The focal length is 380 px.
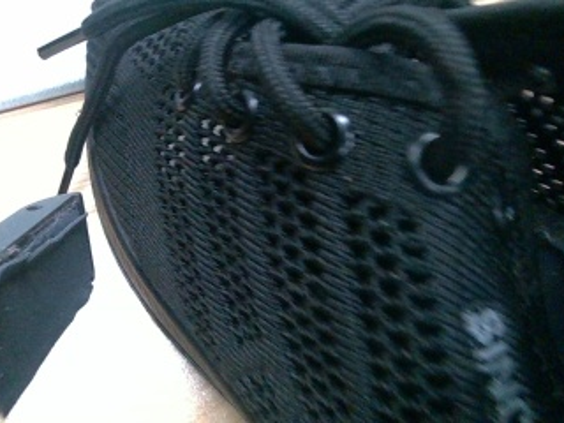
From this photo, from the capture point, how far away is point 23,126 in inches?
5.97

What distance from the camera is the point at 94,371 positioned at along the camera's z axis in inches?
4.50

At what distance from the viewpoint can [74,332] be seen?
0.119m

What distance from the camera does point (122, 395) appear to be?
113 millimetres

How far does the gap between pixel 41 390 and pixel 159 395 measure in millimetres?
35

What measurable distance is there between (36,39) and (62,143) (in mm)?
64

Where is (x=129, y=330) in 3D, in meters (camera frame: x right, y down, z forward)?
(-0.050, 0.039, 0.121)

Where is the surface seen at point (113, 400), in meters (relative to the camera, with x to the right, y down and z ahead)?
(-0.051, 0.057, 0.112)

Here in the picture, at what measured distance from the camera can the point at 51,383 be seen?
111mm

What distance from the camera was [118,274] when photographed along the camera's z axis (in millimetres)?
129

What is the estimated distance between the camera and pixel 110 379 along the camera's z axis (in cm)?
11.4

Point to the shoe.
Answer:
[279,335]

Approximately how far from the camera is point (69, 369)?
0.372ft
